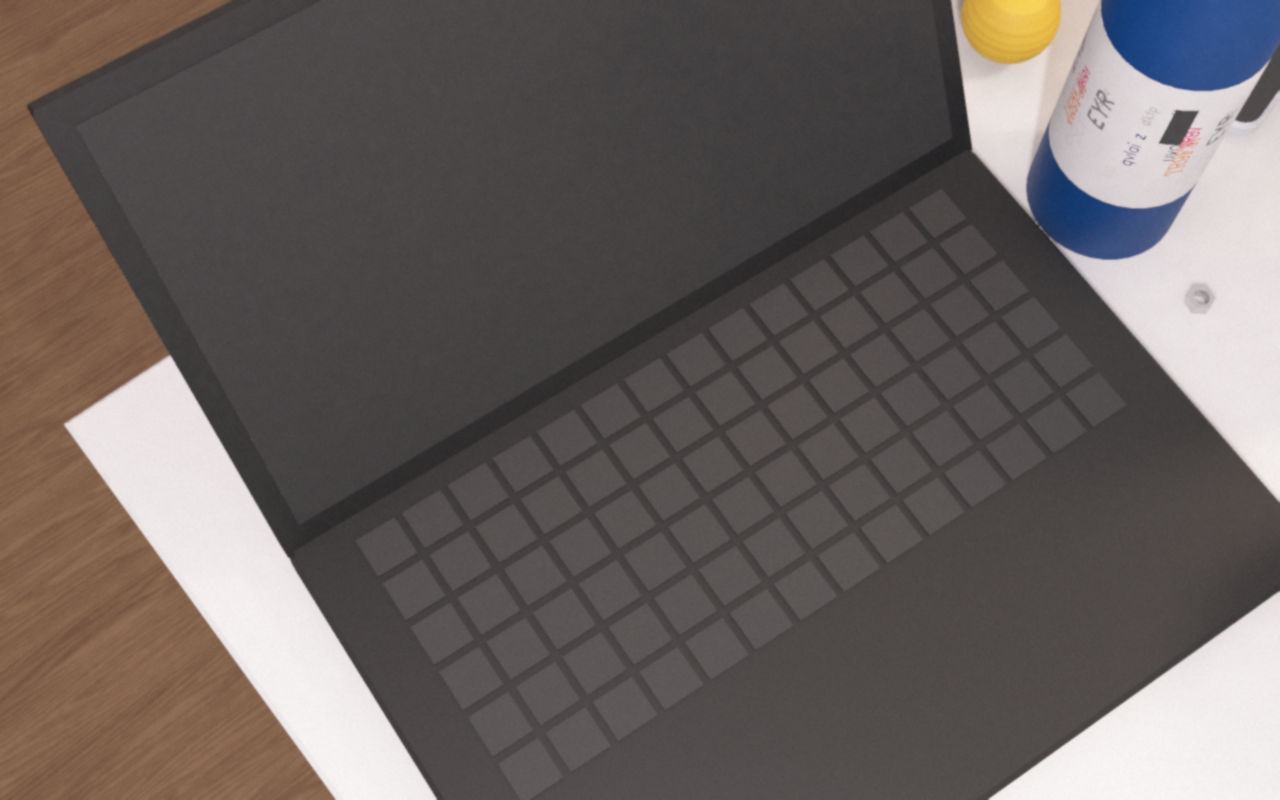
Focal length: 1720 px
Compute the depth of the point at (395,446) in camera coordinates.
(A) 151.4 inches (B) 81.7 inches (C) 44.1 inches (D) 23.8 inches
(D) 23.8 inches
I'd like the distance from the camera to the nut near (1202,294).
(A) 211.0 inches (B) 105.2 inches (C) 52.5 inches (D) 26.2 inches
(D) 26.2 inches
how far is it the laptop near (664,389) to the nut near (1202,294)
(A) 8.4 inches (B) 5.0 inches (C) 14.2 inches
(A) 8.4 inches
Report the point-to-point distance between the point at (824,295) and the point at (380,449).
(A) 7.0 inches (B) 3.6 inches
(A) 7.0 inches
Less than 16 inches from the camera: is that where the laptop near (664,389) is?
(A) Yes (B) No
(B) No
